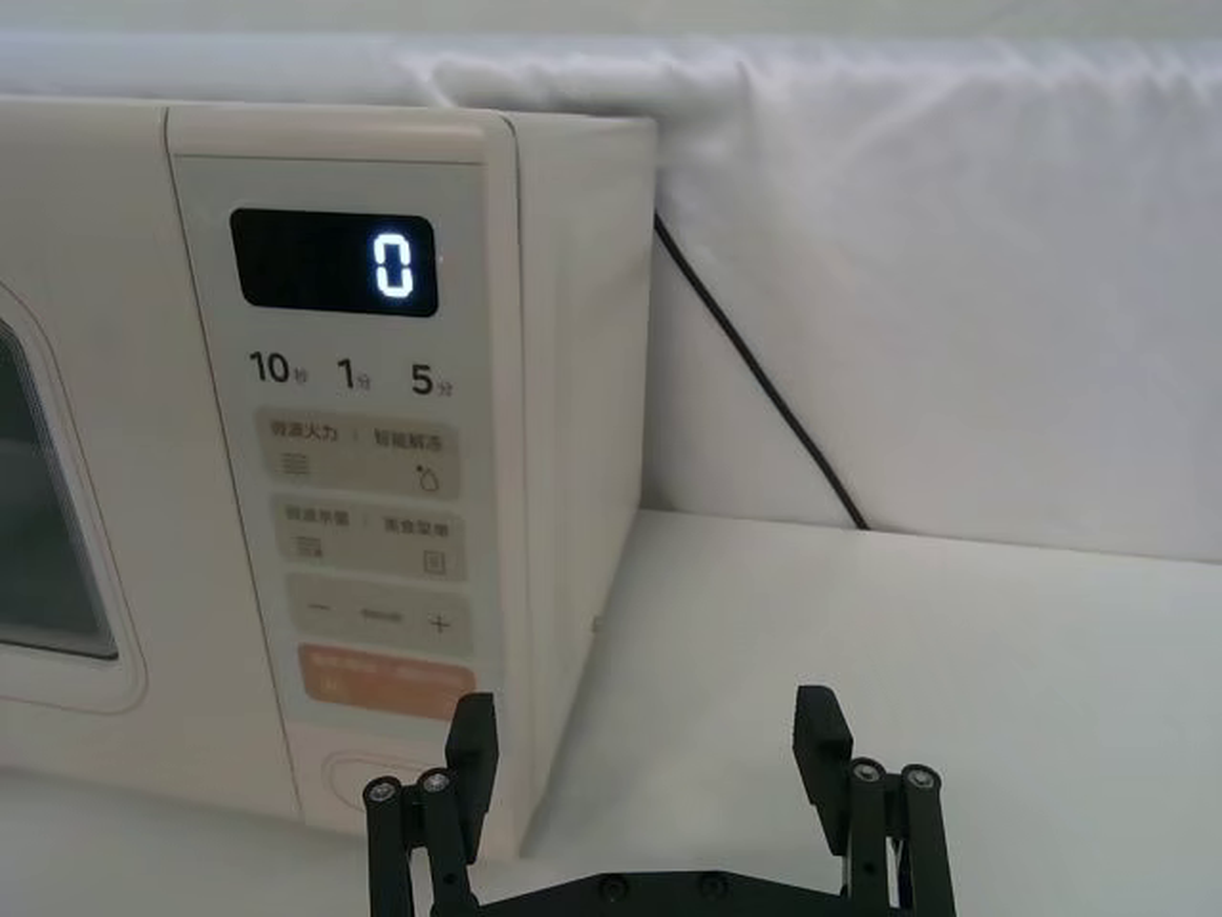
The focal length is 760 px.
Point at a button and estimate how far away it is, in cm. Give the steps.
Position in the image: (337, 610)
Edge pixels: (290, 601), (469, 627)
Size in the image = sqrt((469 - 290)^2 + (627 - 601)^2) = 181 px
Physical size: about 5.5 cm
Distance = focal length * physical size / size in the image = 760 * 5.5 / 181 = 23.1 cm
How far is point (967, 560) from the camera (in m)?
0.476
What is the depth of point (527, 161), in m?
0.177
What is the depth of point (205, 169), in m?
0.169
